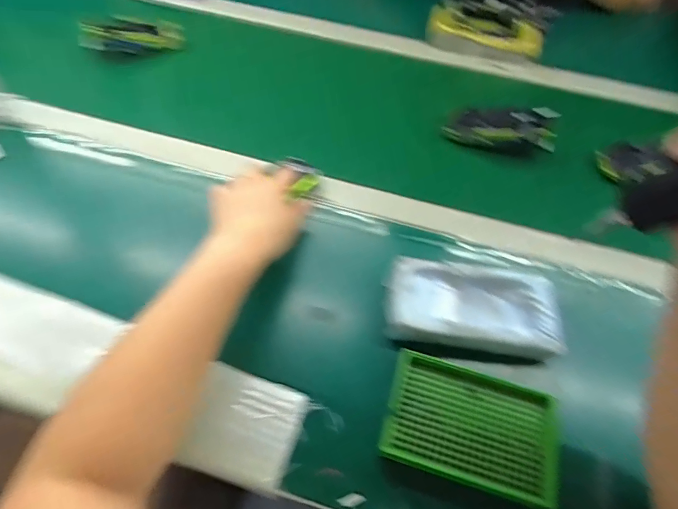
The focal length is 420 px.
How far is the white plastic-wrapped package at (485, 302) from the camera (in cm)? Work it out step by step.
Edges: (387, 294), (561, 321)
True span ≈ 17.7 cm
Apparent span = √((561 - 387)² + (321 - 294)²) = 176 px
Distance = focal length · true span / apparent span = 420 · 17.7 / 176 = 42.2 cm
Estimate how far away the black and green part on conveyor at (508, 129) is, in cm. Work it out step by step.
Edges: (441, 128), (556, 134)
True span ≈ 15.5 cm
Apparent span = √((556 - 441)² + (134 - 128)²) = 115 px
Distance = focal length · true span / apparent span = 420 · 15.5 / 115 = 56.6 cm
